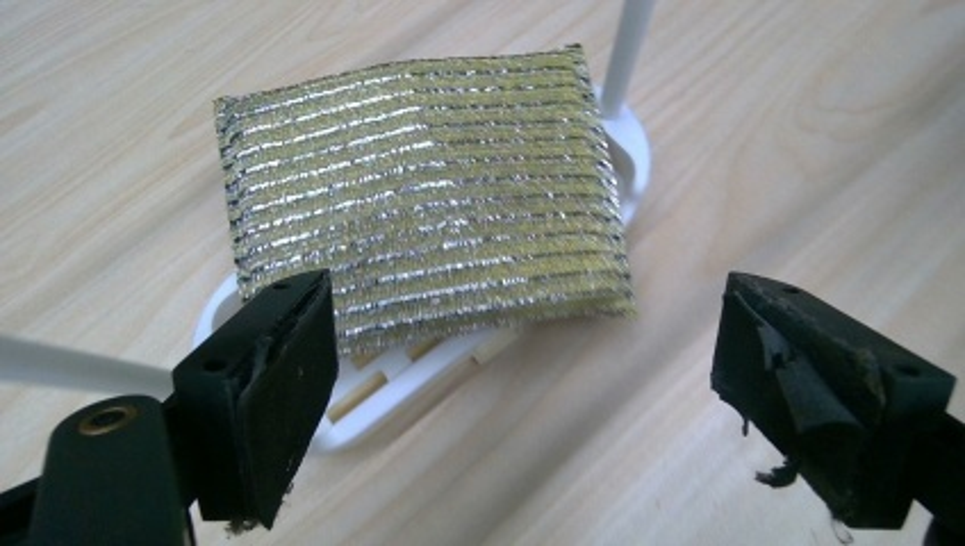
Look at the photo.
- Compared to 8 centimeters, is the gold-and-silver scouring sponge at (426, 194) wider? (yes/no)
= Yes
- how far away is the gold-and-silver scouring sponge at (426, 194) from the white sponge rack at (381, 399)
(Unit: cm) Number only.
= 6.5
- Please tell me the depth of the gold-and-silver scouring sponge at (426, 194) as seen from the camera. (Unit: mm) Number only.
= 146
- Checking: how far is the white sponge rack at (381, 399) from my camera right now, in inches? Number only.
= 6.1
